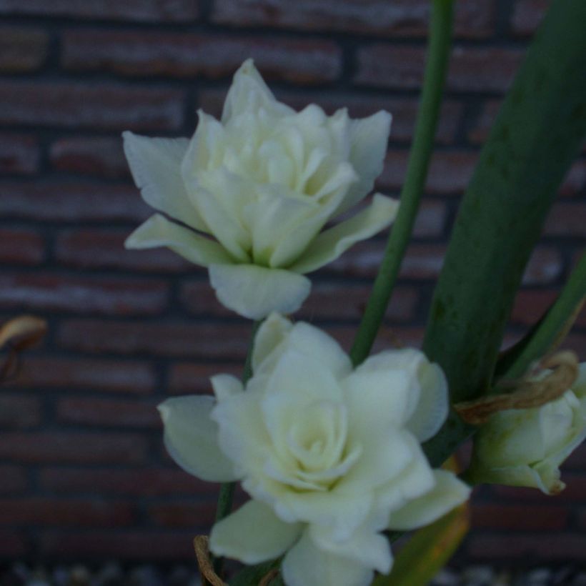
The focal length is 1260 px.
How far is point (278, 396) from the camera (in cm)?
30.0
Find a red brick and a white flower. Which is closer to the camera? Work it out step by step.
Red brick: pixel (201, 56), depth ≈ 80.3 cm
White flower: pixel (262, 193), depth ≈ 30.5 cm
Depths: 30.5 < 80.3
Closer: white flower
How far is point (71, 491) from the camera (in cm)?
103.7
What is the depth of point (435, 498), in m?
0.291
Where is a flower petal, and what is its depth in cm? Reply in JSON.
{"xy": [346, 234], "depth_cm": 31.0}
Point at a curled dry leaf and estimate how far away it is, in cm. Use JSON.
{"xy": [525, 390], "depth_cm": 30.6}
